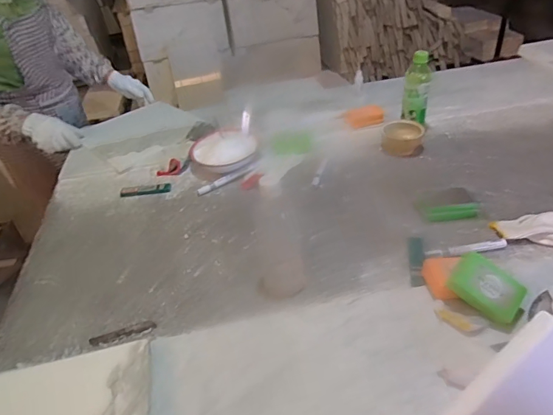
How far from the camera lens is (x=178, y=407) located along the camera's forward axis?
53.0 centimetres

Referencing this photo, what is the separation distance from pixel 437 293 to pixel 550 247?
0.806 feet

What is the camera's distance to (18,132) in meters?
1.093

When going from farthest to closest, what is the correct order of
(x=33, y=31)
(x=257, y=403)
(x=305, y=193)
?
(x=33, y=31), (x=305, y=193), (x=257, y=403)

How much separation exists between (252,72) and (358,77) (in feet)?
5.723

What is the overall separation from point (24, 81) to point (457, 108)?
1209 millimetres

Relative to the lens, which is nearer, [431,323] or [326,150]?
[431,323]

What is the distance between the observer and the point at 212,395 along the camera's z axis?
1.784 ft

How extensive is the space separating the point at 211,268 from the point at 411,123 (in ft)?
1.951

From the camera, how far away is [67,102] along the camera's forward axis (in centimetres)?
126.6

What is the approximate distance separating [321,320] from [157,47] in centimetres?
251.4

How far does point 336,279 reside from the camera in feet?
2.283

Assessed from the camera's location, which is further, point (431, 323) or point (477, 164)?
point (477, 164)

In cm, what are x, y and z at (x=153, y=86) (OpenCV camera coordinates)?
(-79.7, -78.1, 272.6)

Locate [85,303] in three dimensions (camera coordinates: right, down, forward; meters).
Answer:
(-0.318, 0.160, 0.700)

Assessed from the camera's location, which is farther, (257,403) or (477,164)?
(477,164)

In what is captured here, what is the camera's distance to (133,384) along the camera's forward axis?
552 mm

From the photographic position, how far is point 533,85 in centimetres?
121.4

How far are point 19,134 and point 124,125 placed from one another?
0.872ft

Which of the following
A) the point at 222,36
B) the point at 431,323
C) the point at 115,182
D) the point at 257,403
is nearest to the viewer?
the point at 257,403

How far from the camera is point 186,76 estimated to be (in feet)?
9.083

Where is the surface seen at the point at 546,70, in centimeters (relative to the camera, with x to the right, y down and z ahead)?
(80.1, -40.5, 124.8)

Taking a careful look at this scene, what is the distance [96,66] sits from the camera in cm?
139.3
